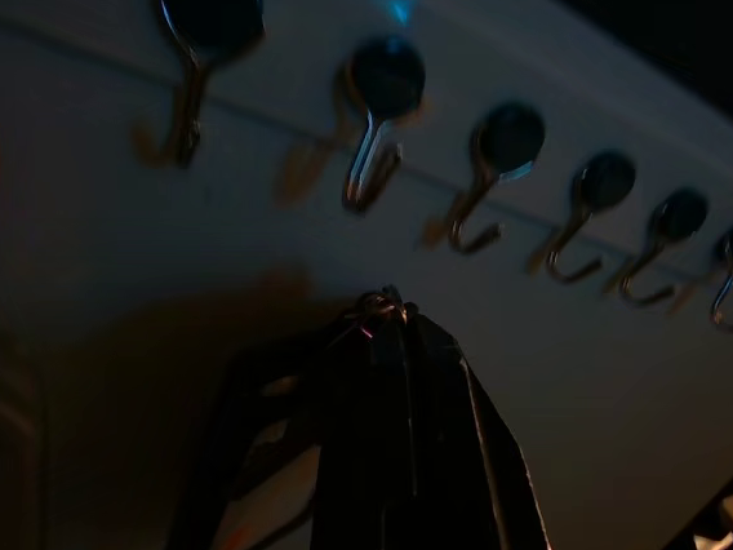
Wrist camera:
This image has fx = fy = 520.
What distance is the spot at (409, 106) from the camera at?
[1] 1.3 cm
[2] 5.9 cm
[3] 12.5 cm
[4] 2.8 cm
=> [3] 12.5 cm
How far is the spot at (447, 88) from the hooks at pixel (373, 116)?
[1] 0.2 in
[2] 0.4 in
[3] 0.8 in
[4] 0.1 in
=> [3] 0.8 in
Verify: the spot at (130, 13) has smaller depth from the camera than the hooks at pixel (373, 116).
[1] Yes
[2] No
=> [1] Yes
